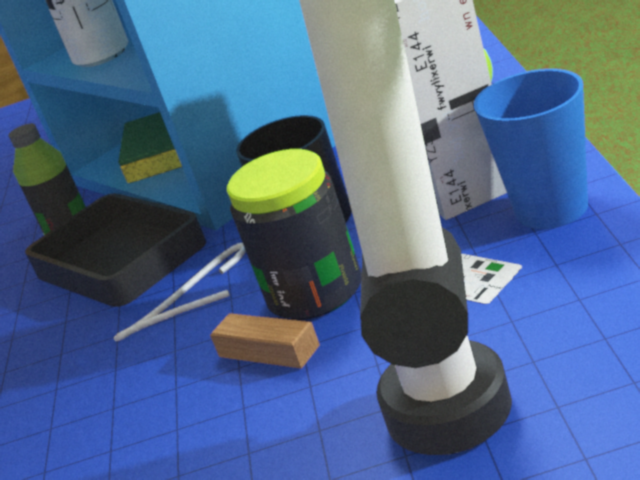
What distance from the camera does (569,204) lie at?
898 mm

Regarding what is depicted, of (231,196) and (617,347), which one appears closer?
(617,347)

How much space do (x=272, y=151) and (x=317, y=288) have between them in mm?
215

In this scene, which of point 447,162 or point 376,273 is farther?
point 447,162

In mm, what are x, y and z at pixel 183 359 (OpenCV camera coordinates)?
(-115, 101, 903)

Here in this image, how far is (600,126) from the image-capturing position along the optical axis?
7.819 ft

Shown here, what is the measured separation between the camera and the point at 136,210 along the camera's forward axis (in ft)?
3.710

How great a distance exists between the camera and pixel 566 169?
0.878 metres

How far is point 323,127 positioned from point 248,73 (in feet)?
0.419

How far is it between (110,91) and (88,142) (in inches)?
8.48

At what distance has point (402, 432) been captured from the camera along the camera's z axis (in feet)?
2.349

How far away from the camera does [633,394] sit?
2.338 feet

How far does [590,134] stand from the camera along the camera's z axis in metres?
2.365

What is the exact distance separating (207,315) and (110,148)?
0.428 meters

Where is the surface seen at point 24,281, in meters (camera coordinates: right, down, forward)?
(-0.306, 0.043, 1.111)

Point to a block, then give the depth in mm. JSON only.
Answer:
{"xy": [265, 340], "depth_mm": 845}

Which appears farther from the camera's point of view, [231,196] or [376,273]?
[231,196]

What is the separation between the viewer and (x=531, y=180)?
883mm
